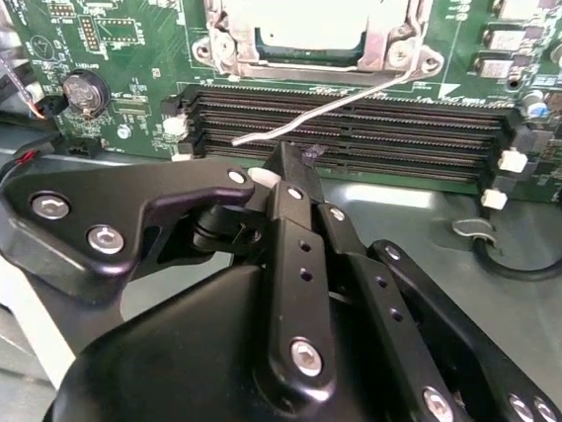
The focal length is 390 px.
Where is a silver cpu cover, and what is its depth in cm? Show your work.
Pixel: (304, 4)
Edges: (207, 21), (427, 21)
Span in the image = 427 − 207 = 220 px
Real span ≈ 8.2 cm
Distance from the camera = focal length × real span / span in the image = 390 × 8.2 / 220 = 14.5 cm
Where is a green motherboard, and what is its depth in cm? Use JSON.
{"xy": [129, 21], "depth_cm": 17.1}
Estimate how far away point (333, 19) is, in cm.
14.3
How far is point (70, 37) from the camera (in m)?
0.183
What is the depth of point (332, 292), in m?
0.098
